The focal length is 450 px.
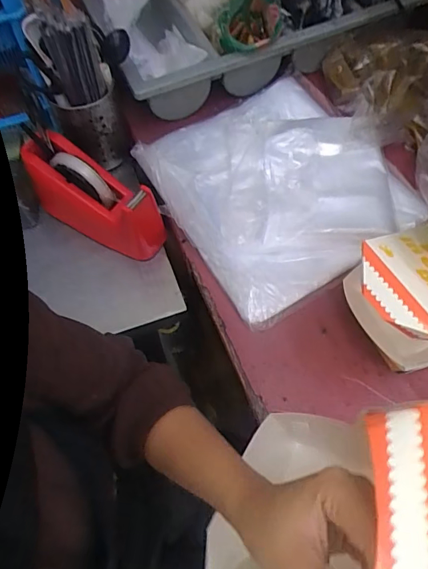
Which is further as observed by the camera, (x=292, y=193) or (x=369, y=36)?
(x=369, y=36)

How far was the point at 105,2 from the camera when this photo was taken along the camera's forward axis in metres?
0.703

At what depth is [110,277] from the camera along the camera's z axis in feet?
2.093

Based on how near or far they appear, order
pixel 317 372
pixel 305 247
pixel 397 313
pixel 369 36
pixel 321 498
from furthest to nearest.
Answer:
pixel 369 36
pixel 305 247
pixel 317 372
pixel 397 313
pixel 321 498

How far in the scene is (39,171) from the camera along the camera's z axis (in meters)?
0.614

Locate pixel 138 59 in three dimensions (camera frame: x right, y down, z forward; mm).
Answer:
(-129, -387, 773)

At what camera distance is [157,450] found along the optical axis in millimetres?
354

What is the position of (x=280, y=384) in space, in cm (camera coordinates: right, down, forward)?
(7.6, 11.5, 52.2)

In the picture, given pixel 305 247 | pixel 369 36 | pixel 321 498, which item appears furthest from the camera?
pixel 369 36

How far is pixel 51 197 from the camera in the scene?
0.649m

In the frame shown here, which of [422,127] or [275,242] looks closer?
[275,242]

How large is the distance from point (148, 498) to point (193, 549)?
3.43 inches

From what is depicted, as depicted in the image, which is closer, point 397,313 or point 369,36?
point 397,313

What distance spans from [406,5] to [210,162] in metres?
0.420

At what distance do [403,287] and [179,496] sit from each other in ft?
1.302

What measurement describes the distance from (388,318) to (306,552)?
20.7 cm

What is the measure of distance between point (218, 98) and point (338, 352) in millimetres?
440

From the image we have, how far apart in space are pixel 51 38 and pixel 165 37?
0.922 ft

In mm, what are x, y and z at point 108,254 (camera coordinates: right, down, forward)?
(-152, -44, 646)

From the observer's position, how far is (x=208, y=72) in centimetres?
65.8

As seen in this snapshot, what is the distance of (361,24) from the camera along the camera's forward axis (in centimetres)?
70.7

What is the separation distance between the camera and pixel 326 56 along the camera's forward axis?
72.4 cm

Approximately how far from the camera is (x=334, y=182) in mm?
608
